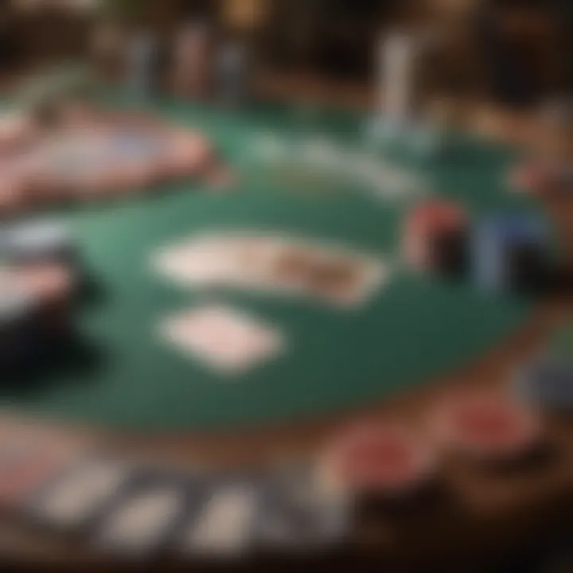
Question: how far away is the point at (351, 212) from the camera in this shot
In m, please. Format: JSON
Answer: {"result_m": 1.482}

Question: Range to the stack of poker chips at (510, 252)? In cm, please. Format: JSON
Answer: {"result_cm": 132.0}

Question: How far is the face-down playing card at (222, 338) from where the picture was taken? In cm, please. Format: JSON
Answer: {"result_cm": 123.9}

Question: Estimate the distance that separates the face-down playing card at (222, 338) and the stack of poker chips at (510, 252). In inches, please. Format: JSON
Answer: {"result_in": 8.5}

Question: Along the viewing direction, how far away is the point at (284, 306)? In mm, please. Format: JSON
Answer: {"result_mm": 1290}

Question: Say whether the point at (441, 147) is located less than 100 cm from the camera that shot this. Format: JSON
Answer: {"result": false}

